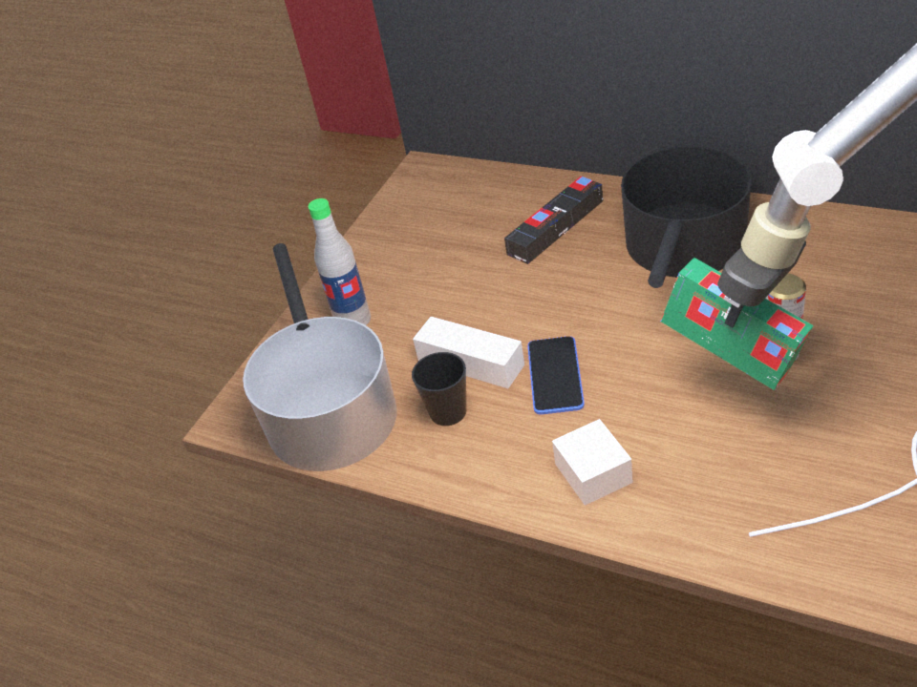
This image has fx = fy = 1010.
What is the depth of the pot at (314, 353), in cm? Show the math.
Real size ≈ 19.8 cm
Edge pixels: (244, 387), (370, 328)
Apparent size = sqrt((370 - 244)^2 + (387 - 328)^2) = 139 px
Depth = focal length * real size / apparent size = 1010 * 19.8 / 139 = 143.9 cm
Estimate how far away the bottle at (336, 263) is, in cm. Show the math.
Real size ≈ 5.8 cm
Edge pixels: (317, 269), (354, 258)
Apparent size = sqrt((354 - 317)^2 + (269 - 258)^2) = 39 px
Depth = focal length * real size / apparent size = 1010 * 5.8 / 39 = 150.2 cm
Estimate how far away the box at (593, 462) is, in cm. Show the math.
Real size ≈ 9.2 cm
Edge pixels: (578, 429), (608, 493)
Apparent size = sqrt((608 - 578)^2 + (493 - 429)^2) = 71 px
Depth = focal length * real size / apparent size = 1010 * 9.2 / 71 = 130.9 cm
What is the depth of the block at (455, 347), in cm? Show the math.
Real size ≈ 16.7 cm
Edge pixels: (415, 336), (522, 367)
Apparent size = sqrt((522 - 415)^2 + (367 - 336)^2) = 111 px
Depth = focal length * real size / apparent size = 1010 * 16.7 / 111 = 152.0 cm
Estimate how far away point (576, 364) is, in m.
1.493
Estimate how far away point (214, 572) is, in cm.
239.1
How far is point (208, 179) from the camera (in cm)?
365.8
